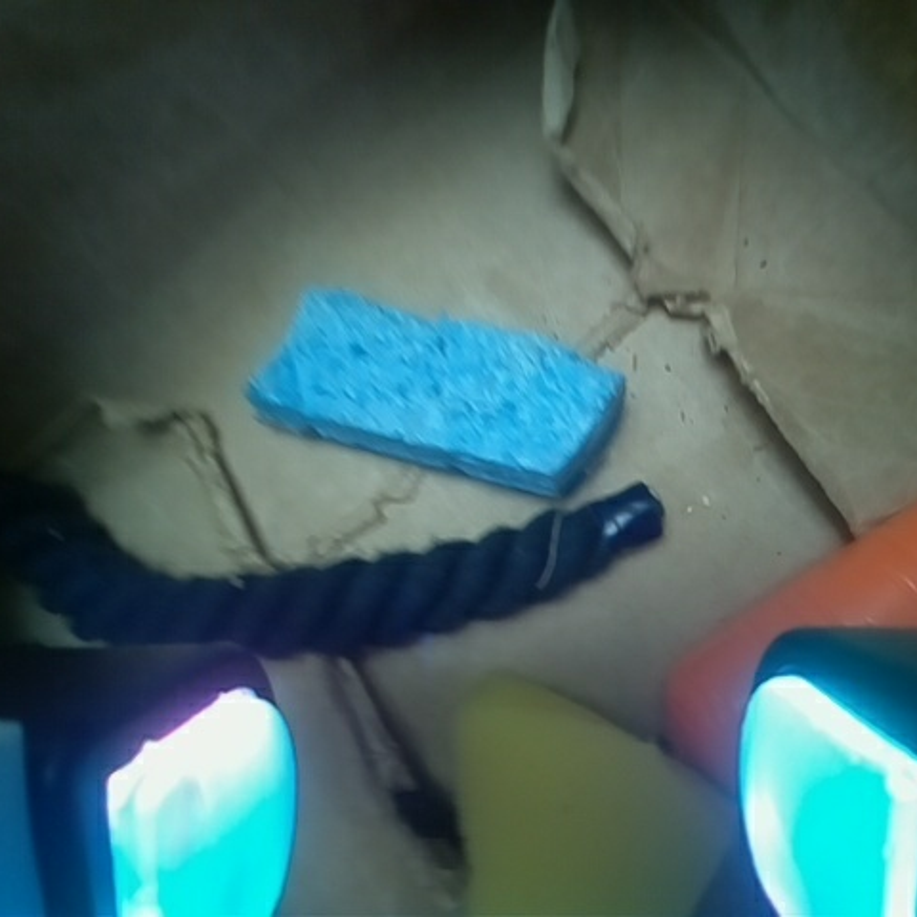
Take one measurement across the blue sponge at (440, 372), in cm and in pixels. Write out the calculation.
True size ≈ 2.9 cm
Edge pixels: (418, 463), (454, 321)
Apparent size = √((454 - 418)² + (463 - 321)²) = 146 px
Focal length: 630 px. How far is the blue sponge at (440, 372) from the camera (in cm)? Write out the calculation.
Depth = focal length × true size / apparent size = 630 × 2.9 / 146 = 12.5 cm
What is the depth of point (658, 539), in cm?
13.5
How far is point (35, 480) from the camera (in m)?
0.136
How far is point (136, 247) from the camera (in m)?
0.137
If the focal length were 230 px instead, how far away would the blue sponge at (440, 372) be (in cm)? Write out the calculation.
Depth = focal length × true size / apparent size = 230 × 2.9 / 146 = 4.6 cm
